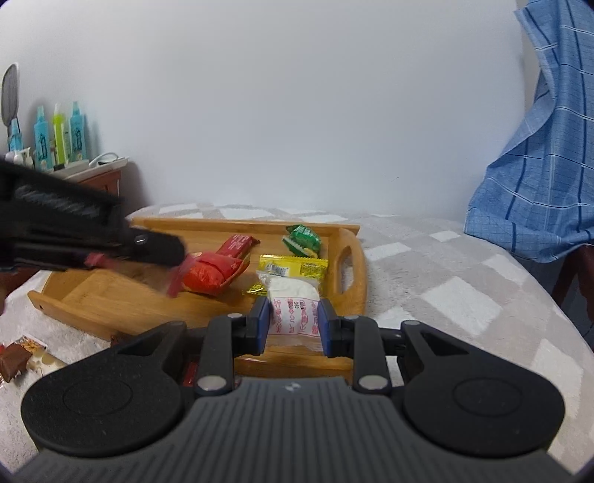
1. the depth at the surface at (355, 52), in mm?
487mm
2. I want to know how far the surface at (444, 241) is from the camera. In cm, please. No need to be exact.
43cm
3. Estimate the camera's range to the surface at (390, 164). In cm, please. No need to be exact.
57cm
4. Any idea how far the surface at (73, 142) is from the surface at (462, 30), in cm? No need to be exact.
105cm
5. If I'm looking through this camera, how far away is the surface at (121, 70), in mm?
563mm
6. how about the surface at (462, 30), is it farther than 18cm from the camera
yes
